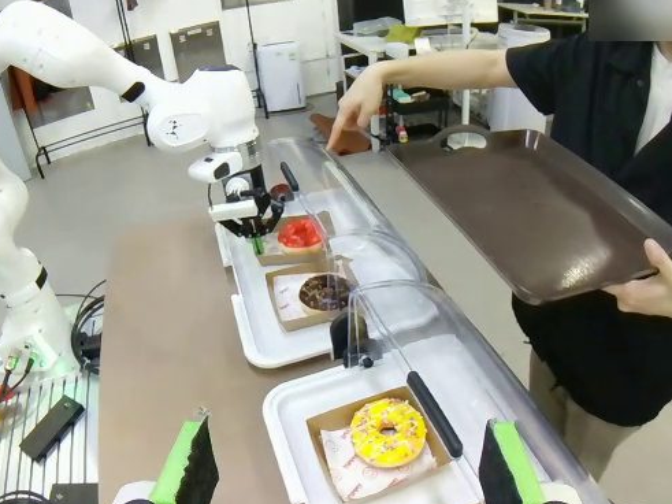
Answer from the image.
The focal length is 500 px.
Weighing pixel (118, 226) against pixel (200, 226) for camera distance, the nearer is pixel (200, 226).
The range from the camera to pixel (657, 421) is 1490 mm.
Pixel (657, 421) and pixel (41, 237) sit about 3465 mm from each other.
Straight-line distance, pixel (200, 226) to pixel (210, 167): 310 mm.
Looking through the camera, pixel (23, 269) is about 832 mm away.
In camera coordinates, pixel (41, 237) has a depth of 2875 mm.
